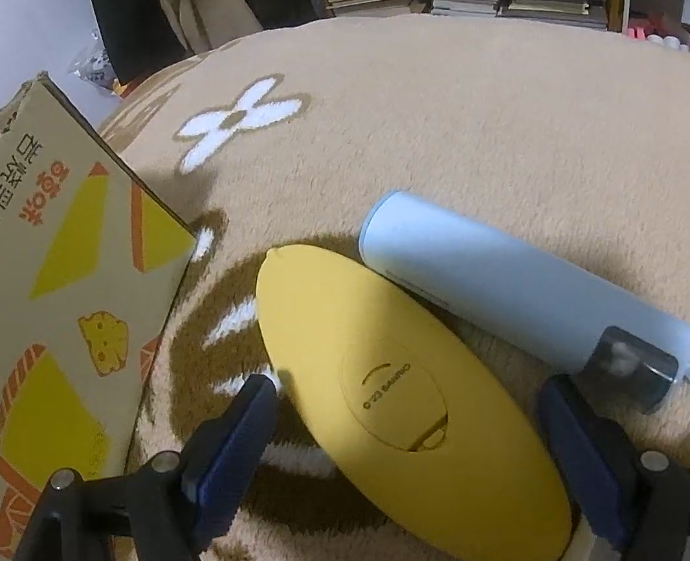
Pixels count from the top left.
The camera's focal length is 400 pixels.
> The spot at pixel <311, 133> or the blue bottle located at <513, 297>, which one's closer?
the blue bottle located at <513, 297>
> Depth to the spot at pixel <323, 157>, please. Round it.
about 18 cm
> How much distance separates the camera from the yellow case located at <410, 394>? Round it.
about 11 cm
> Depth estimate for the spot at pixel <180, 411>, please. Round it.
about 15 cm
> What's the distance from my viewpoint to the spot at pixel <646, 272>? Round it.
about 11 cm
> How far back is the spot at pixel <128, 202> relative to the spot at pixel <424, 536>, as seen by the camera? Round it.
about 5 cm
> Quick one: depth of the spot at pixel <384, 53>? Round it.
about 22 cm
